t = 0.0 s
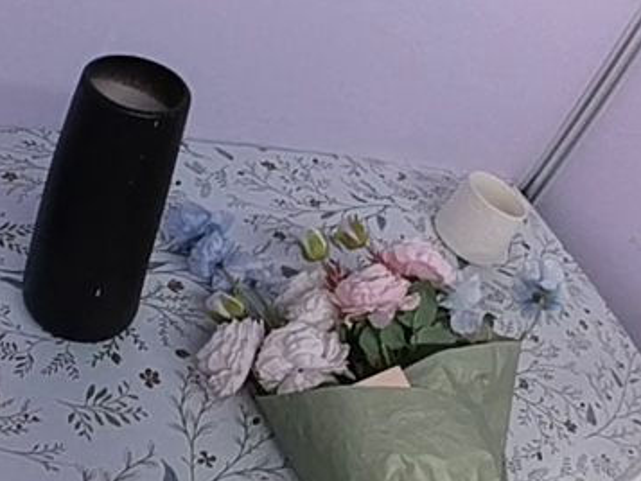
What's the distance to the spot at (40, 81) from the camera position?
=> I'd estimate 576 mm.
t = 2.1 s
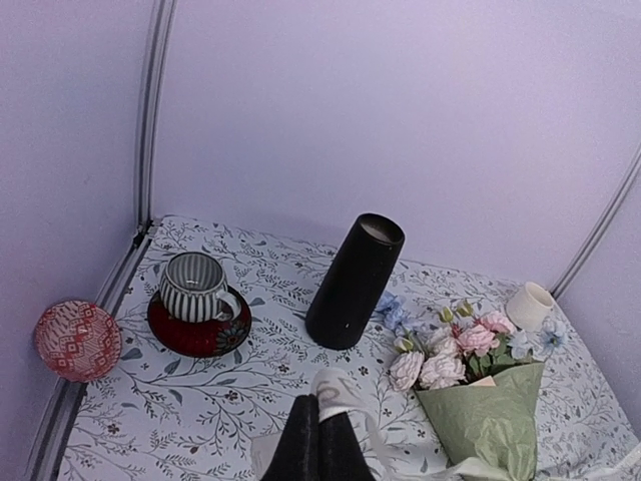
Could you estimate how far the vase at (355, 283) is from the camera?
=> Roughly 451 mm from the viewpoint.
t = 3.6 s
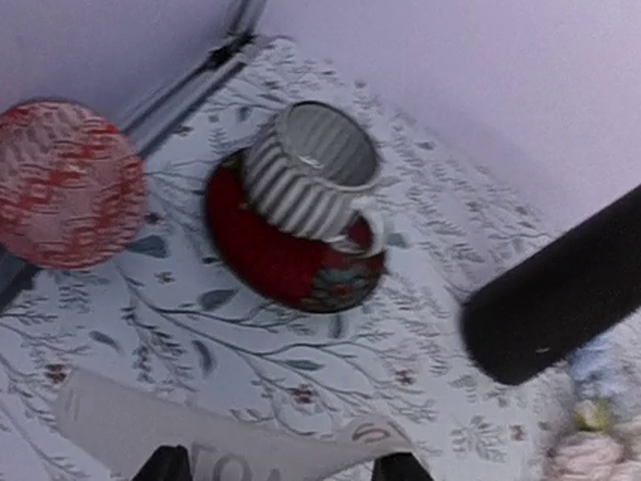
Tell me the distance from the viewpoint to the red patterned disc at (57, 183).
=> 309 mm or so.
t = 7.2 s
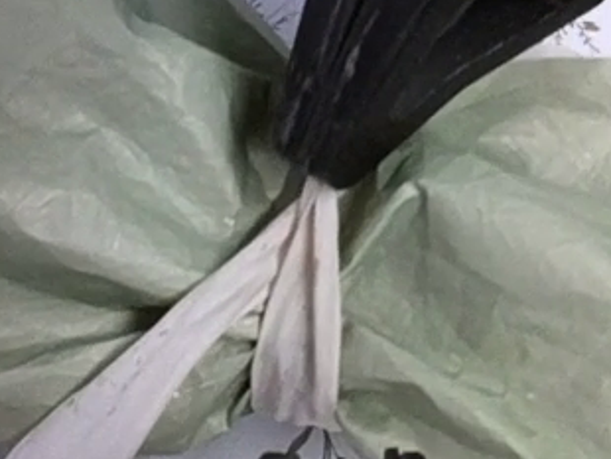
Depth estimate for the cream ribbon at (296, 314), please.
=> It's 122 mm away.
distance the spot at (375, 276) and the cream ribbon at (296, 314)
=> About 18 mm, straight-line.
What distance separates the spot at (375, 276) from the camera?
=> Somewhere near 130 mm.
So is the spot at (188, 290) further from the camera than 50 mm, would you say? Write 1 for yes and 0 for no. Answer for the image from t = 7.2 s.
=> 1
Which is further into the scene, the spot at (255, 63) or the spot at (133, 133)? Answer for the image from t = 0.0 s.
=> My answer is the spot at (255, 63).
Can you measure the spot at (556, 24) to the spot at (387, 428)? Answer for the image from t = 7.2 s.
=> I get 88 mm.
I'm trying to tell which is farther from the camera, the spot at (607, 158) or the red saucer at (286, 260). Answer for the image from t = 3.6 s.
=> That would be the spot at (607, 158).
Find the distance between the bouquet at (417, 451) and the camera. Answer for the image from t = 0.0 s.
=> 404 mm from the camera.
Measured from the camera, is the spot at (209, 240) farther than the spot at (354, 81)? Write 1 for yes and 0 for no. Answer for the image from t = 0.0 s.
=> 0
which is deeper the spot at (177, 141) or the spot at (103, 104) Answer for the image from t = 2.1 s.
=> The spot at (177, 141) is deeper.
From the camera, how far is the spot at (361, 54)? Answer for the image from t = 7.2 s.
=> Estimated at 103 mm.
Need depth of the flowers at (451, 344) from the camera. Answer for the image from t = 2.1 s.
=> It's roughly 500 mm from the lens.
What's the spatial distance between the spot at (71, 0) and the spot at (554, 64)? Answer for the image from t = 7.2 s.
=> Around 109 mm.
